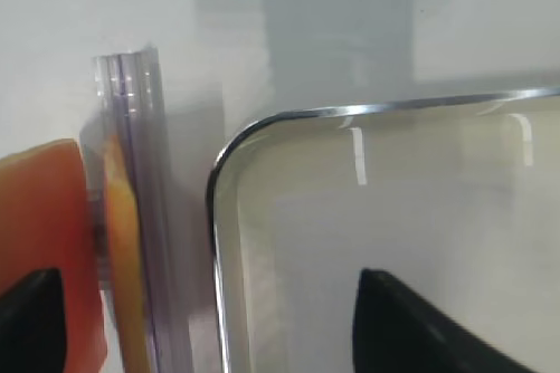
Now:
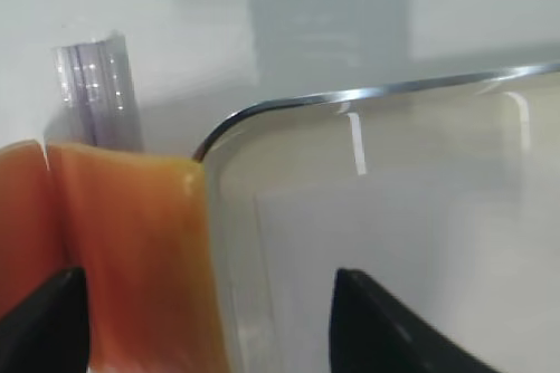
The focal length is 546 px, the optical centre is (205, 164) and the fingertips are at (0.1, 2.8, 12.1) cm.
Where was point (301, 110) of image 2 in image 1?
[313, 121]
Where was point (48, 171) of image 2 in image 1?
[84, 168]
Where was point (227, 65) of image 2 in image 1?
[248, 78]
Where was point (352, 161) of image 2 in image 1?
[354, 172]
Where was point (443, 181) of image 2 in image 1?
[444, 193]
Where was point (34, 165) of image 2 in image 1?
[73, 162]
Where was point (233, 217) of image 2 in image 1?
[249, 218]
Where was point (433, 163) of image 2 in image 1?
[435, 176]
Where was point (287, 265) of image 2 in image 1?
[298, 267]
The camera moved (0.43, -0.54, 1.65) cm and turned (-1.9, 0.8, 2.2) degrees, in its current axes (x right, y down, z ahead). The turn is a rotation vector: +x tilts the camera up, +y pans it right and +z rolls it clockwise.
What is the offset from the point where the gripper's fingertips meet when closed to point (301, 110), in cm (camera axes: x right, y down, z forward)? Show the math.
In image 1: (313, 121)
Lens distortion: small
Corrected for the turn = (313, 121) rotated by (1.9, -0.8, -2.2) degrees = (303, 99)
Disparity in y = 99 − 110 = -11 px
Pixels from centre = 99 − 164 = -65 px
Depth = (focal length × move down − pixels from centre × move ahead) ÷ disparity = (546 × (-0.54) − (-65) × 1.65) ÷ (-11) = (-294.84 − (-107.25)) ÷ (-11) = -187.59 ÷ (-11) = 17.1 cm
Right of the camera = (x − centre x) × depth ÷ focal length = (301 − 205) × 17.1 ÷ 546 = 3.0 cm
Down from the camera = (y − centre y) × depth ÷ focal length = (110 − 164) × 17.1 ÷ 546 = -1.7 cm
Offset = (right, down, depth) − fingertips = (3.0, -1.7, 17.1) − (0.1, 2.8, 12.1) = (2.9, -4.5, 5.0) cm
Would closing now pinch that exact spot? no
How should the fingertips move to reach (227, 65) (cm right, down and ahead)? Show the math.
In image 1: (248, 78)
Lens distortion: small
Corrected for the turn = (248, 78) rotated by (1.9, -0.8, -2.2) degrees = (237, 58)
Disparity in x = 237 − 227 = 10 px
Pixels from centre = 237 − 205 = 32 px
Depth = (focal length × move right − pixels from centre × move ahead) ÷ disparity = (546 × 0.43 − 32 × 1.65) ÷ 10 = (234.78 − 52.8) ÷ 10 = 181.98 ÷ 10 = 18.2 cm
Right of the camera = (x − centre x) × depth ÷ focal length = (227 − 205) × 18.2 ÷ 546 = 0.7 cm
Down from the camera = (y − centre y) × depth ÷ focal length = (65 − 164) × 18.2 ÷ 546 = -3.3 cm
Offset = (right, down, depth) − fingertips = (0.7, -3.3, 18.2) − (0.1, 2.8, 12.1) = (0.6, -6.1, 6.1) cm
Would closing now pinch that exact spot? no
